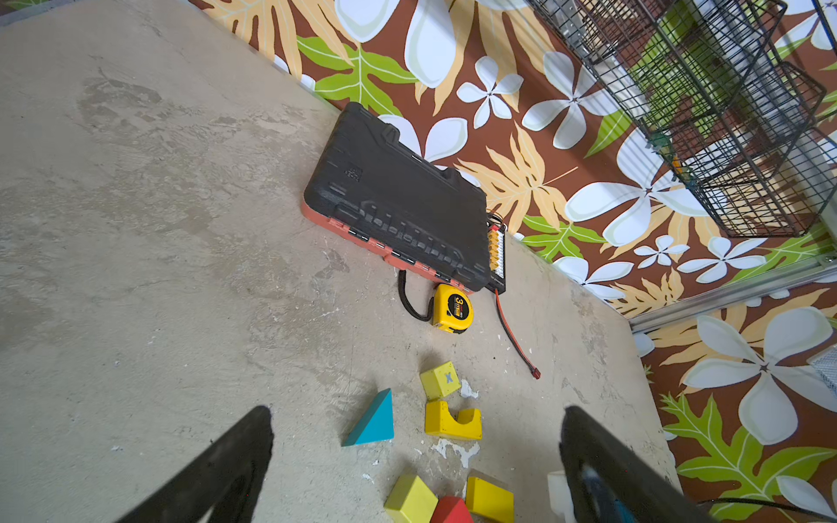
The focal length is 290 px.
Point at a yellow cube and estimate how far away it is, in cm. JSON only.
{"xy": [440, 380], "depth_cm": 32.4}
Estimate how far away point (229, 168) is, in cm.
32.7
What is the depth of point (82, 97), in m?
0.275
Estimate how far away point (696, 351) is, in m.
0.694
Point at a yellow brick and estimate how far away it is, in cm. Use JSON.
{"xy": [440, 423], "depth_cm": 30.4}
